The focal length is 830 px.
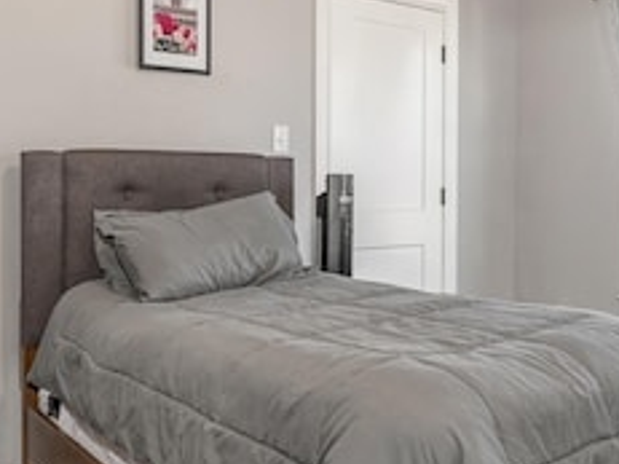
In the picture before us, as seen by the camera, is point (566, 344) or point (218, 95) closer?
point (566, 344)

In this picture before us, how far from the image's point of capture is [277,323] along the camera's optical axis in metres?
2.27

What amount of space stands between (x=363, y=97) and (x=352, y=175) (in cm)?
40

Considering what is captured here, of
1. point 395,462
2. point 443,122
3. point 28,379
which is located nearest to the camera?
point 395,462

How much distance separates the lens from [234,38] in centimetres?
359

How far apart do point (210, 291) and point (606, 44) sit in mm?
2521

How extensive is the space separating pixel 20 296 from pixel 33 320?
131mm

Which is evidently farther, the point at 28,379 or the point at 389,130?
the point at 389,130

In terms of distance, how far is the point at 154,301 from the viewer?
2709 mm

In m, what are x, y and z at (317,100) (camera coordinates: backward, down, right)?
(-3.82, -0.61, 0.05)

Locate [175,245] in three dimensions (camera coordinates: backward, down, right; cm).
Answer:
(-284, 4, -43)

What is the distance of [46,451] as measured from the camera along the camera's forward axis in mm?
2847

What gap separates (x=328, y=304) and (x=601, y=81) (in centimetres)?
233

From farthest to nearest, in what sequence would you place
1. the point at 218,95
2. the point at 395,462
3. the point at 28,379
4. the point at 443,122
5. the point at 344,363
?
the point at 443,122
the point at 218,95
the point at 28,379
the point at 344,363
the point at 395,462

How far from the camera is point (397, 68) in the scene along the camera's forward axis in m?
4.12

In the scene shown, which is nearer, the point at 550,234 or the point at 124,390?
the point at 124,390

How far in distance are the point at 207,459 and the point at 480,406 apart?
0.63 meters

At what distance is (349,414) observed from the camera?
153 centimetres

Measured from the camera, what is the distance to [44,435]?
2875 millimetres

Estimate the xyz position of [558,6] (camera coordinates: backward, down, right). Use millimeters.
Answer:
(-4323, -1232, 1367)

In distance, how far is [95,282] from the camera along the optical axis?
9.97 feet

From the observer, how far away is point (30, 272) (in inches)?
119

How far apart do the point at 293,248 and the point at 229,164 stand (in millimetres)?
522
